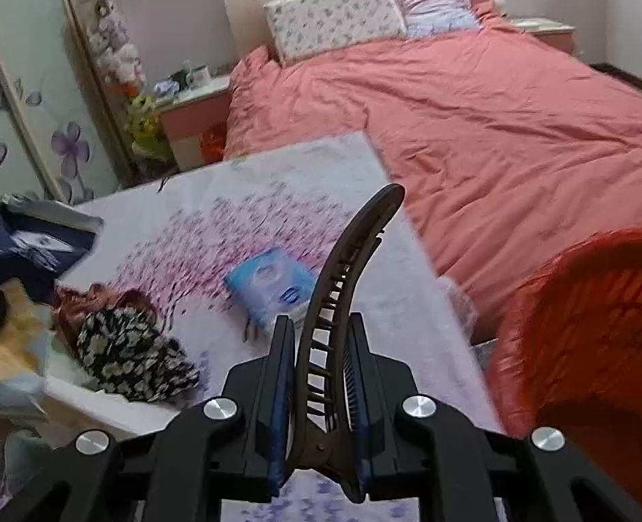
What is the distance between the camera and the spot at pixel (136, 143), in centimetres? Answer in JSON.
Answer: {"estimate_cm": 212.9}
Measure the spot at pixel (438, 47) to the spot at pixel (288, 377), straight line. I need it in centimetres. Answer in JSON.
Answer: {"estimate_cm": 191.1}
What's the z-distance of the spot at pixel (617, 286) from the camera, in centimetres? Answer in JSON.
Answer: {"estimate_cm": 31.5}
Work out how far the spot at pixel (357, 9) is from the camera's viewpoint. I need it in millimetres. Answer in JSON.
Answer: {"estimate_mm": 1794}
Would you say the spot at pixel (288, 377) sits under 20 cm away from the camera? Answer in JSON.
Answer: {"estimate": true}
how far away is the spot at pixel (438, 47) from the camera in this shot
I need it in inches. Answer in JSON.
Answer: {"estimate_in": 65.1}
